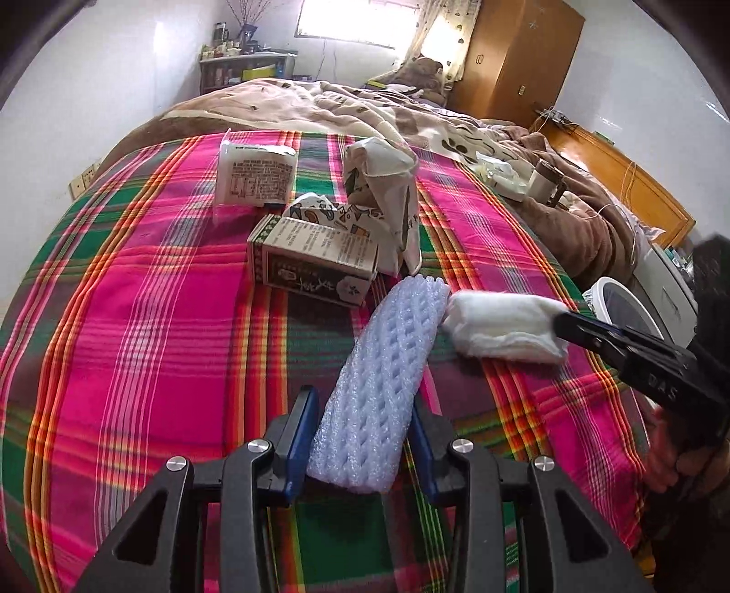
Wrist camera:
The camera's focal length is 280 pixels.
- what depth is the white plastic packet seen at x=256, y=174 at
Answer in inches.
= 6.7
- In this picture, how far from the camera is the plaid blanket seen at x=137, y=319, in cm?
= 12.5
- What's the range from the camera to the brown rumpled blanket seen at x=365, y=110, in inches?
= 24.8
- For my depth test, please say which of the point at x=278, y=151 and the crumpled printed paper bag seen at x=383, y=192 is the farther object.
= point at x=278, y=151
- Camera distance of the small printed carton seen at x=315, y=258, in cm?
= 13.9
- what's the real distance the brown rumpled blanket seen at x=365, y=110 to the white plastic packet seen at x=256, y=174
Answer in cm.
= 67.8
